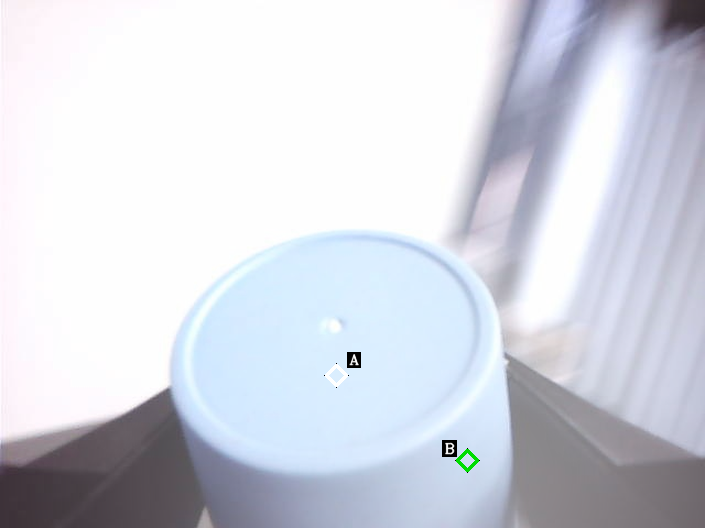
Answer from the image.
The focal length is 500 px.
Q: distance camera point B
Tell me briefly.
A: Somewhere near 3.2 in.
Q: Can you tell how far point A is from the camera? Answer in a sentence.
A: Point A sits about 3.3 in away.
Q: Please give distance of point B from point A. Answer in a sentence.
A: The distance is about 1.0 in.
